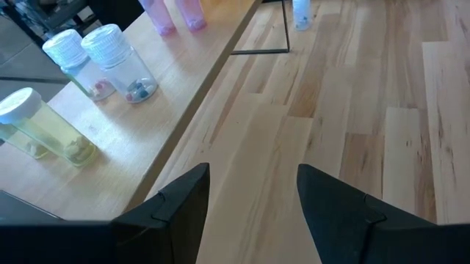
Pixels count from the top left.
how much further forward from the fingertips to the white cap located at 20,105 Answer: Approximately 4.4 cm
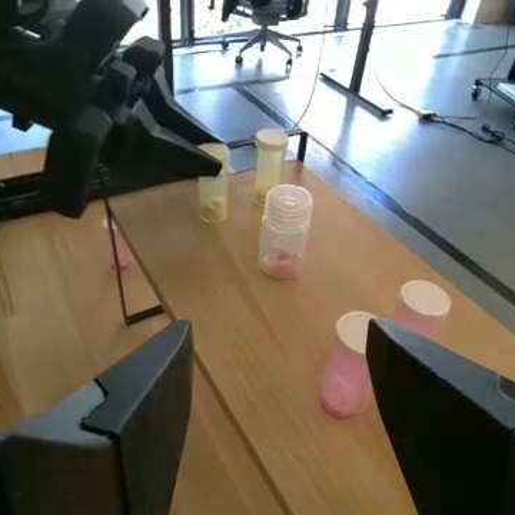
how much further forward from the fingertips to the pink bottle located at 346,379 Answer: Approximately 10.6 cm
